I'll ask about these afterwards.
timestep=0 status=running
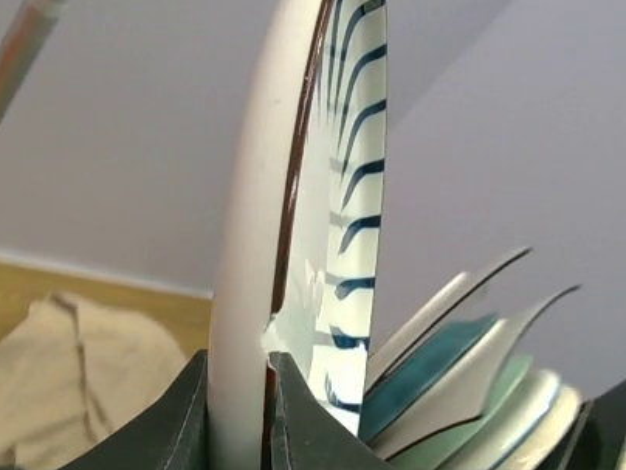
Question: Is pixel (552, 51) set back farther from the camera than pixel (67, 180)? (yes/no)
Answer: yes

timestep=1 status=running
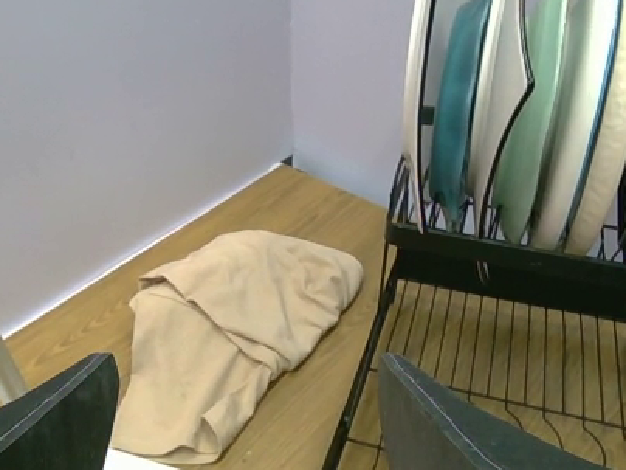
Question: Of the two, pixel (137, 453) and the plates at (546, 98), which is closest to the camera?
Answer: Of pixel (137, 453) and the plates at (546, 98), the lower depth value goes to the plates at (546, 98).

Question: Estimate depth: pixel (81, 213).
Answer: Measured from the camera, pixel (81, 213) is 717 mm away.

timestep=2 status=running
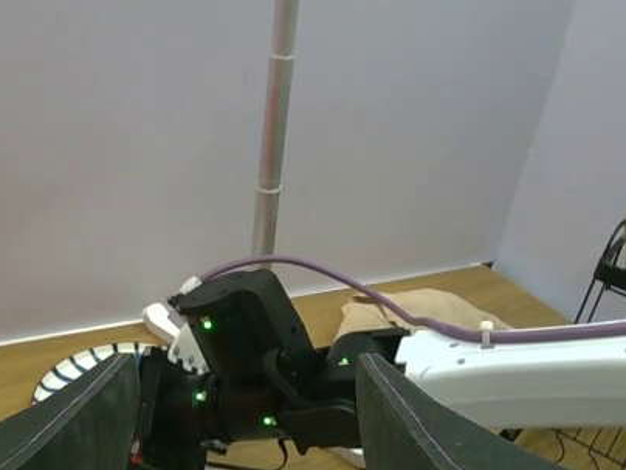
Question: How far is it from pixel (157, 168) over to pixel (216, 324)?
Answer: Measured in 3D, the distance from pixel (157, 168) to pixel (216, 324) is 391 mm.

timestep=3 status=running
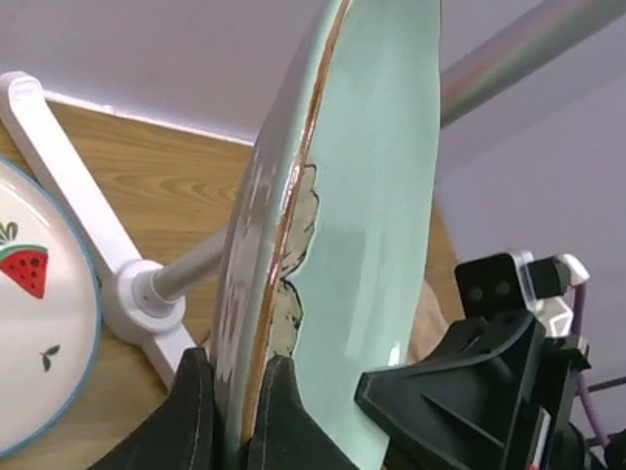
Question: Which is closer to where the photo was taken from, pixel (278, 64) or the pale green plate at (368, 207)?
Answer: Between the pale green plate at (368, 207) and pixel (278, 64), the nearer to the camera turns out to be the pale green plate at (368, 207).

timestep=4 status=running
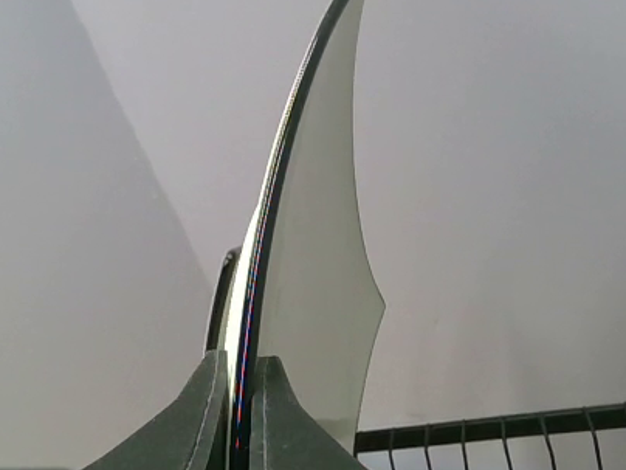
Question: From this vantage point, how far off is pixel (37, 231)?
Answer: Measured from the camera, pixel (37, 231) is 621 mm away.

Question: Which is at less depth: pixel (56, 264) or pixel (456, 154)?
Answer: Of pixel (56, 264) and pixel (456, 154), the shallower in depth is pixel (456, 154).

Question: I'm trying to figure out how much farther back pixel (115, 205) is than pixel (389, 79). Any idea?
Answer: With pixel (389, 79) set to zero depth, pixel (115, 205) sits at 192 mm.

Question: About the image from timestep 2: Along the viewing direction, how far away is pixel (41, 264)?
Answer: Pixel (41, 264) is at a depth of 719 mm.

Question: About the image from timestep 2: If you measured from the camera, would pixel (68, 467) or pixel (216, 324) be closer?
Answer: Comparing pixel (68, 467) and pixel (216, 324), the smaller distance from the camera belongs to pixel (68, 467).

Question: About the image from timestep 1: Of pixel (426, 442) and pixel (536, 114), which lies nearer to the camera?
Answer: Between pixel (426, 442) and pixel (536, 114), the one closer to the camera is pixel (426, 442).

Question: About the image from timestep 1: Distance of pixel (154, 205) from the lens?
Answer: From the lens, pixel (154, 205) is about 811 mm away.

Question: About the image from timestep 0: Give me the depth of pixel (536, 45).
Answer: Measured from the camera, pixel (536, 45) is 838 mm away.

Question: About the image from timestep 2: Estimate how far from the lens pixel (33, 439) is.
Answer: The distance between the lens and pixel (33, 439) is 86 mm.

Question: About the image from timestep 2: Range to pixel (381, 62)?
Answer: Along the camera's viewing axis, pixel (381, 62) is 850 mm out.

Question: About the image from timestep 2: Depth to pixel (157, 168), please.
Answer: The estimated depth of pixel (157, 168) from the camera is 747 mm.

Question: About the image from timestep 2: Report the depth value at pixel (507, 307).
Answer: The z-distance from the camera to pixel (507, 307) is 988 mm.

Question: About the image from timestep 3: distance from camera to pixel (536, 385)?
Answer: Pixel (536, 385) has a depth from the camera of 301 mm.

